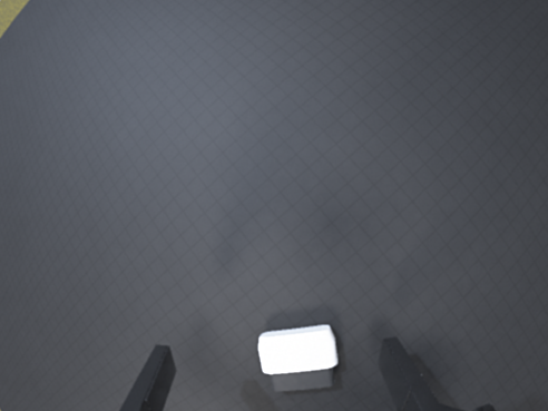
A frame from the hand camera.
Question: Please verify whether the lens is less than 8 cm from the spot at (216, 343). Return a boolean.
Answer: false

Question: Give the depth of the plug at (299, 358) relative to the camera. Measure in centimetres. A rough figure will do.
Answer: 13 cm

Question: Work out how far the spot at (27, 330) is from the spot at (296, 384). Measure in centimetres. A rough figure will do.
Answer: 23 cm

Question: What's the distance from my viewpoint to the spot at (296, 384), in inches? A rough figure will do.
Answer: 5 in

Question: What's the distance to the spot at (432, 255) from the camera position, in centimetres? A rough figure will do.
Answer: 13 cm

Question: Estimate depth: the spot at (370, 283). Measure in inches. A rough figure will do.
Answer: 5 in

